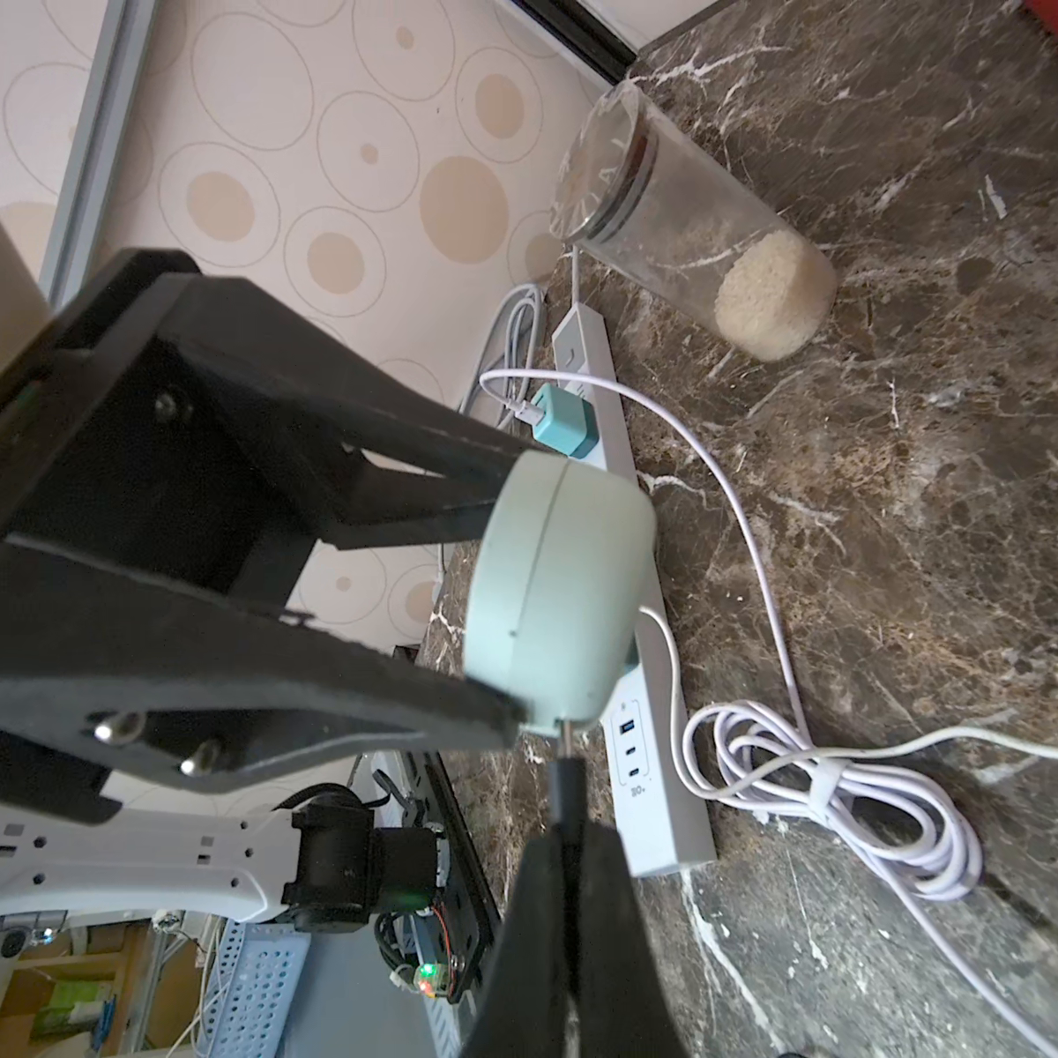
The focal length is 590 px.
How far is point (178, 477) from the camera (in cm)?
12.0
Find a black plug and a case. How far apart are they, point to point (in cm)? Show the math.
Black plug: at (566, 778), depth: about 9.5 cm
Case: at (558, 584), depth: about 8.8 cm
Difference across the image: about 3.0 cm
Depth difference = 9.5 - 8.8 = 0.7 cm
Straight-line distance = sqrt(difference across the image^2 + depth difference^2) = sqrt(3.0^2 + 0.7^2) = 3.1 cm
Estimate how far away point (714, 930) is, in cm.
30.3
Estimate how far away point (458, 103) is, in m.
0.652
